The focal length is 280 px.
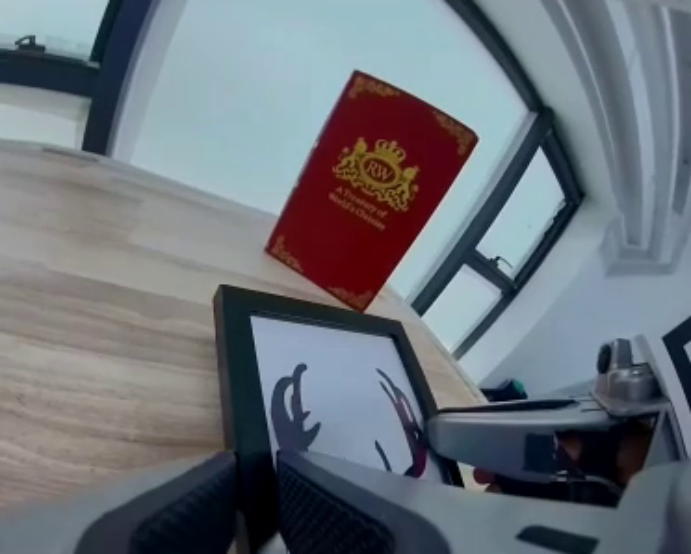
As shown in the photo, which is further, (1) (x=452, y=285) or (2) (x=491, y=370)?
(2) (x=491, y=370)

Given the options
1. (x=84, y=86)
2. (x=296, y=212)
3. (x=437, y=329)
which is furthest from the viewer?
(x=437, y=329)

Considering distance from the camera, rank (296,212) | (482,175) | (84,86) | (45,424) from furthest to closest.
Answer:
(482,175)
(84,86)
(296,212)
(45,424)

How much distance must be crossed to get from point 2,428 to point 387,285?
0.609m

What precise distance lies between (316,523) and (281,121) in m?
1.038

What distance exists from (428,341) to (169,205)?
0.464 meters

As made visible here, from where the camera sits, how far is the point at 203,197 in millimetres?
481

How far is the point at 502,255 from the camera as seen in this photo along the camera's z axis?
1.877m

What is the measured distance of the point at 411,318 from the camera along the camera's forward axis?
51.9 cm

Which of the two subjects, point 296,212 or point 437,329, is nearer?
point 296,212

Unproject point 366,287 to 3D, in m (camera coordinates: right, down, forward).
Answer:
(0.029, 0.013, 0.387)

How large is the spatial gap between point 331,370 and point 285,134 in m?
0.962

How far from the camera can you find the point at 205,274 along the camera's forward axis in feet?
0.851

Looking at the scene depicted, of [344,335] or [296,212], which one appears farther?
[296,212]

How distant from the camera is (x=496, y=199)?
1.476 meters

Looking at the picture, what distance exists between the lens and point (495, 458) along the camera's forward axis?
127 millimetres

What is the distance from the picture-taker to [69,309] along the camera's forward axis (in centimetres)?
12.5

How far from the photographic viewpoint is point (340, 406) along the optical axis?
0.139m

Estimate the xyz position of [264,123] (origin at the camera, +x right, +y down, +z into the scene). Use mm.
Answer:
(-239, -520, 867)

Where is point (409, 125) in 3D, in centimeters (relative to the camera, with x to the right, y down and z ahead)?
(8.3, -17.9, 33.5)

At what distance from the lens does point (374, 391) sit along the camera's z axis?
0.519 feet

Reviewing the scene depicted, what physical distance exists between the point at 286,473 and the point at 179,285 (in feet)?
0.641

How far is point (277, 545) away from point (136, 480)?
6.9 cm
